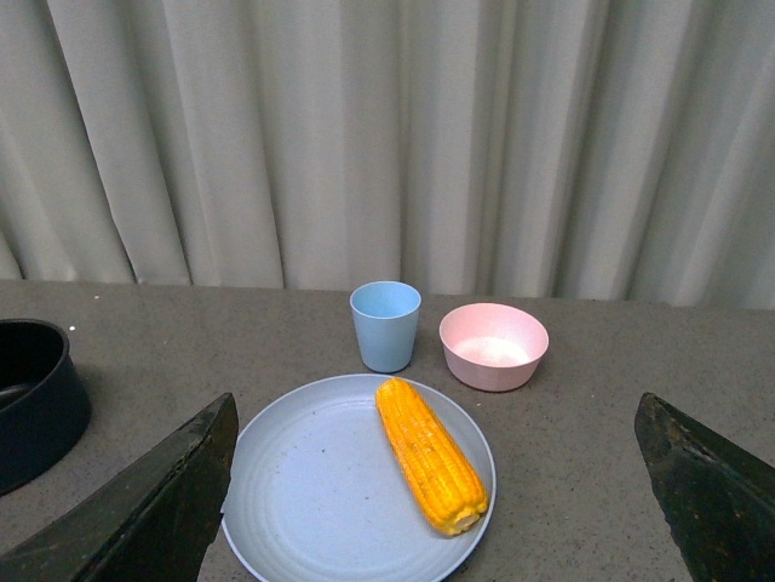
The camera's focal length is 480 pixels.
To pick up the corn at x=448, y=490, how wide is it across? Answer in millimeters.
48 mm

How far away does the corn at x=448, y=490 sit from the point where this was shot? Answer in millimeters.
357 mm

